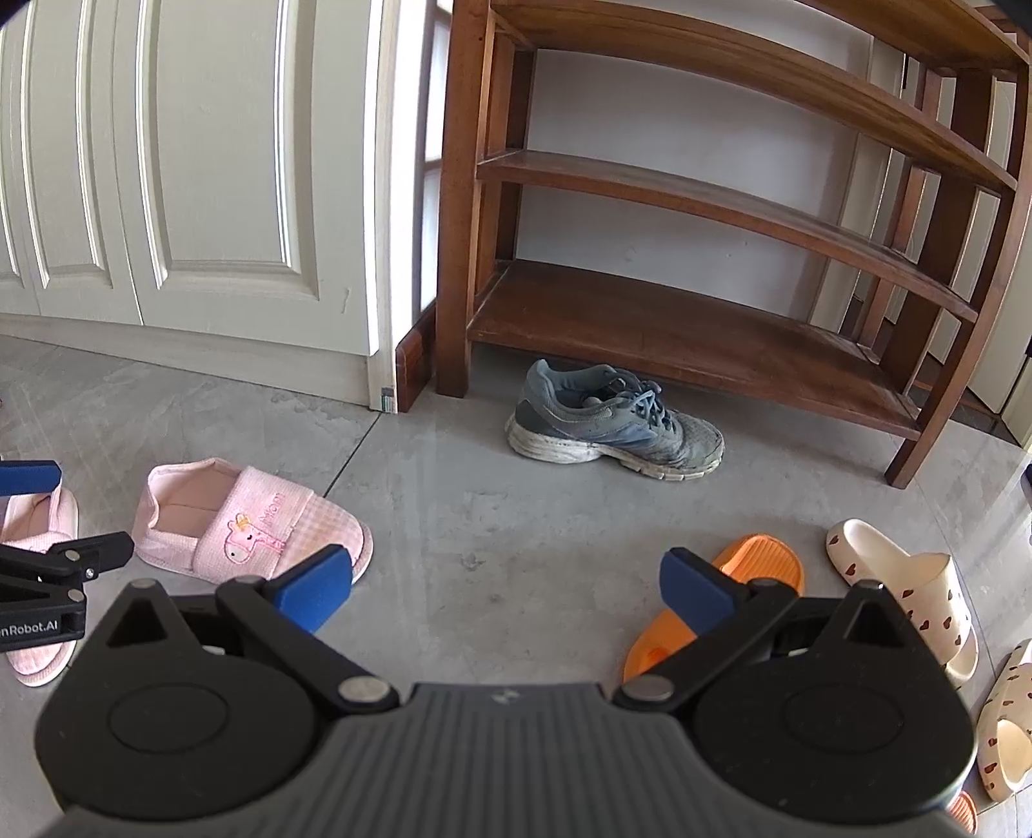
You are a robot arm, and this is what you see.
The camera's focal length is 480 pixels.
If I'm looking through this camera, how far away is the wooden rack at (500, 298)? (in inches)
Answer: The depth is 24.6 in.
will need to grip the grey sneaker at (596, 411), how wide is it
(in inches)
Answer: 3.7 in
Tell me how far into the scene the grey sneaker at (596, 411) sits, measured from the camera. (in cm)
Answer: Maybe 46.8 cm.
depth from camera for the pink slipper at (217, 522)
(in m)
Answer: I'd say 0.334 m.
